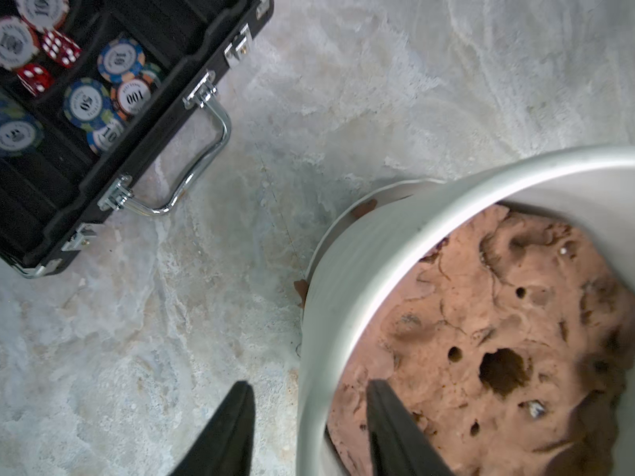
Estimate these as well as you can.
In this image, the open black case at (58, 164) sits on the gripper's left.
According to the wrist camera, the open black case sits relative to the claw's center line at 40 millimetres up.
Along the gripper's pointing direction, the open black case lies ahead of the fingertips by 170 millimetres.
